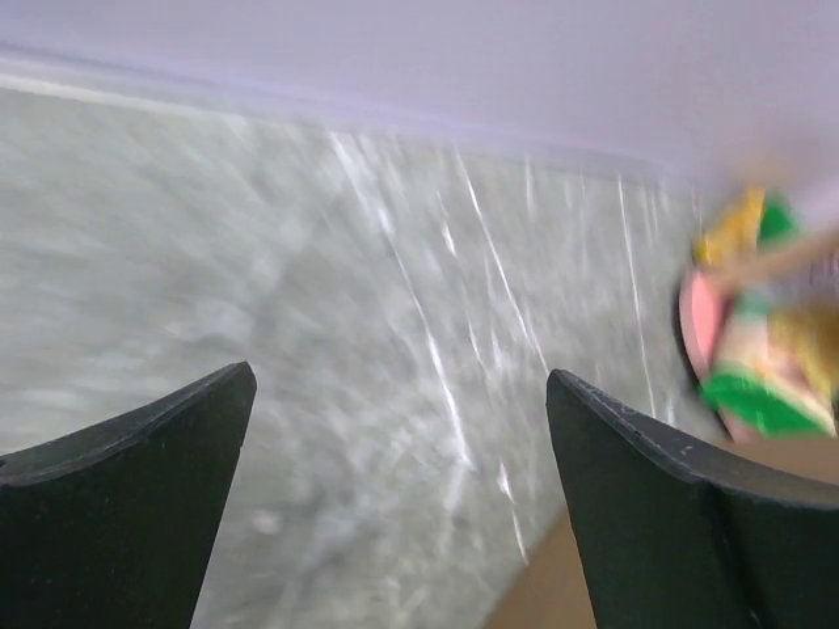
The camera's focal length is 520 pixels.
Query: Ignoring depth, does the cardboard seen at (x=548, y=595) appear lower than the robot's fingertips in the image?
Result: yes
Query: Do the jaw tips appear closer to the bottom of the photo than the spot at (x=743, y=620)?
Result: no
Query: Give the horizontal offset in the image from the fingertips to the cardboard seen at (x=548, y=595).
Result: right: 9.2 cm
